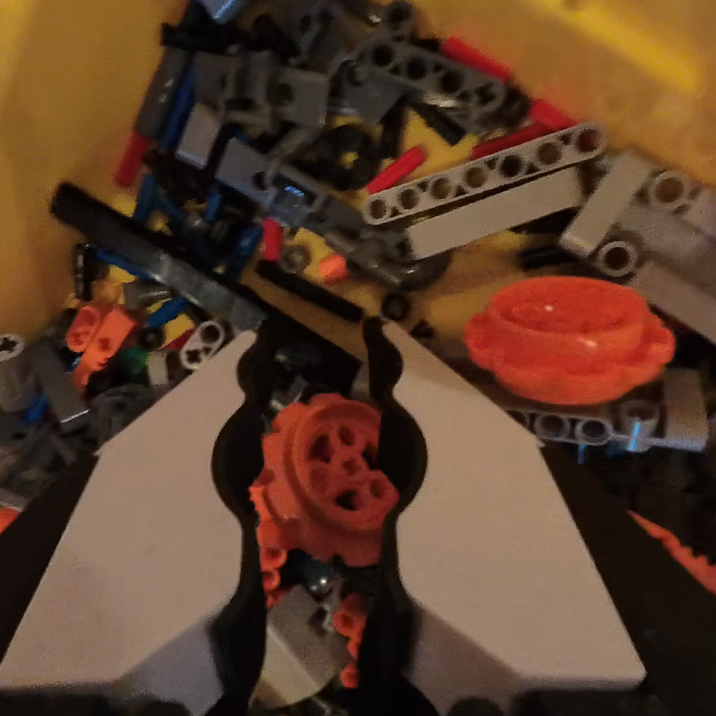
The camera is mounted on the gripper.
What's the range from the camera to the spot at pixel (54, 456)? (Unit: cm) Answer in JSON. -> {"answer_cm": 16.8}
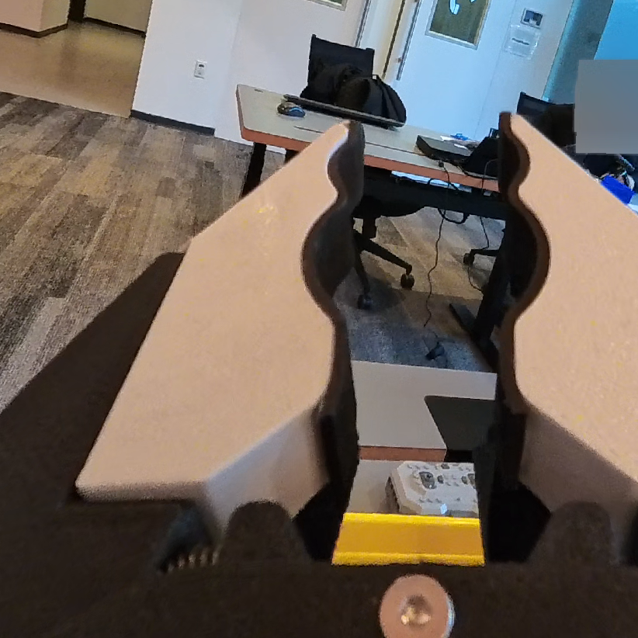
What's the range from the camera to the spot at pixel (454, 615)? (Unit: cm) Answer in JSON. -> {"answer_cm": 5.6}
